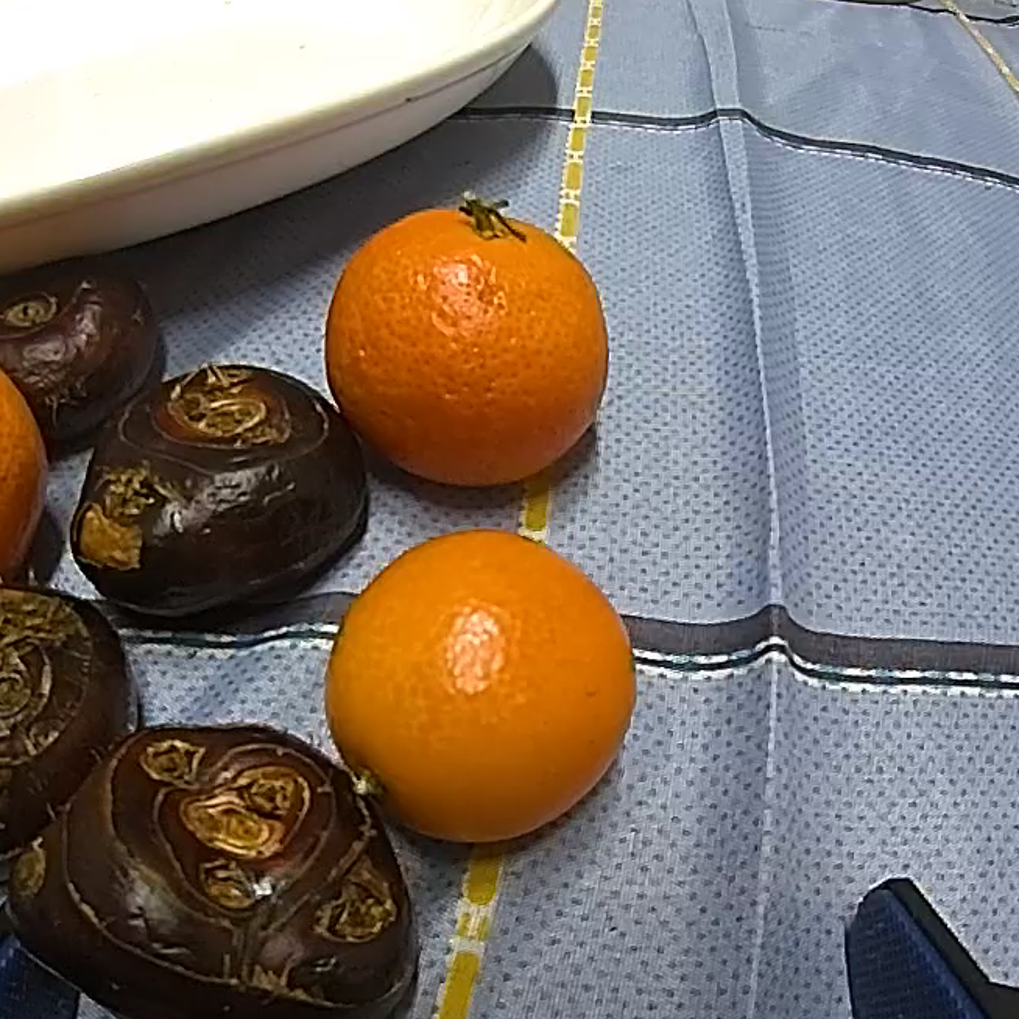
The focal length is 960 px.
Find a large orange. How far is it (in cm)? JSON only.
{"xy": [461, 324], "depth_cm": 13.0}
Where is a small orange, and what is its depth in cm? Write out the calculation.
Pixel: (479, 669)
Opposite edges: (373, 580), (586, 794)
Size in pixels = √((586 − 373)² + (794 − 580)²) = 302 px
Actual size ≈ 3.4 cm
Depth = focal length × actual size / size in pixels = 960 × 3.4 / 302 = 10.8 cm
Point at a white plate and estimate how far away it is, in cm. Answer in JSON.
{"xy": [133, 78], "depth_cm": 24.0}
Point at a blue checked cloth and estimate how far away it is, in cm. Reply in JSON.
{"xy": [912, 522], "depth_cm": 15.1}
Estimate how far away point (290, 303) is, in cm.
18.3
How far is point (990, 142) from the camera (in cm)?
23.4
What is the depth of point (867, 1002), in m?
0.103
